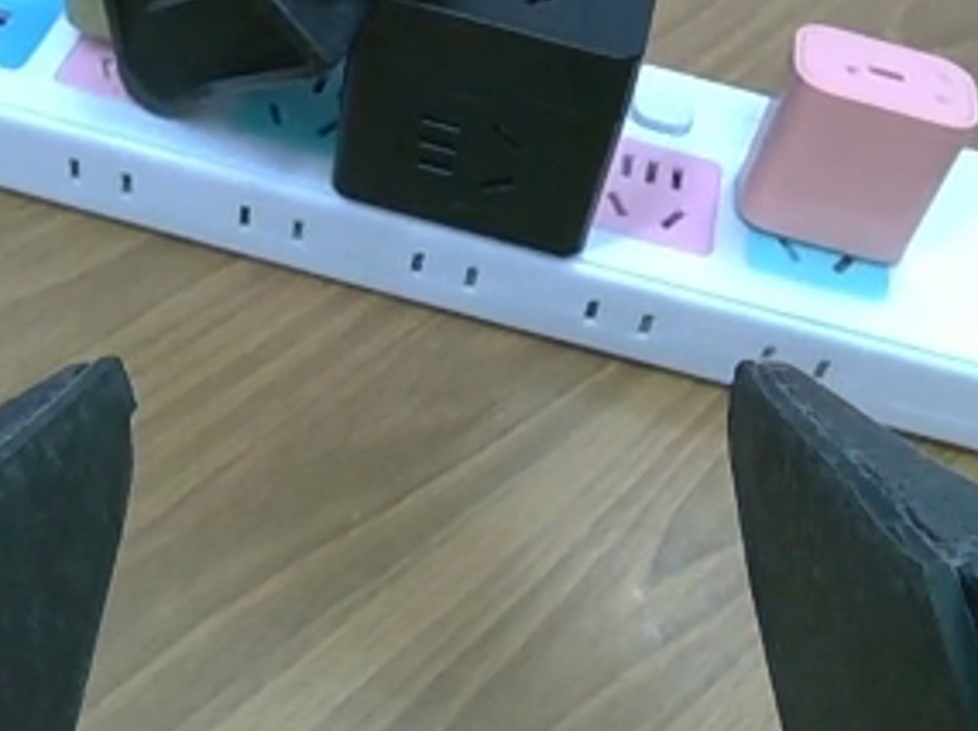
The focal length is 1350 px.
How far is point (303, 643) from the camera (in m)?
0.263
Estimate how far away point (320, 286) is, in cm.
32.5
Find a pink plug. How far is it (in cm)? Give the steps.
Pixel: (856, 135)
Edge pixels: (821, 250), (900, 45)
Size in pixels = sqrt((900 - 821)**2 + (250 - 45)**2) = 220 px
Actual size ~ 5.0 cm
Depth = focal length * actual size / size in pixels = 1350 * 5.0 / 220 = 30.7 cm
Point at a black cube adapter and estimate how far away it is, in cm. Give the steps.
Pixel: (492, 66)
Edge pixels: (362, 13), (632, 89)
Size in pixels = sqrt((632 - 362)**2 + (89 - 13)**2) = 280 px
Actual size ~ 5.6 cm
Depth = focal length * actual size / size in pixels = 1350 * 5.6 / 280 = 27.0 cm
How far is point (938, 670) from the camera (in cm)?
8.7
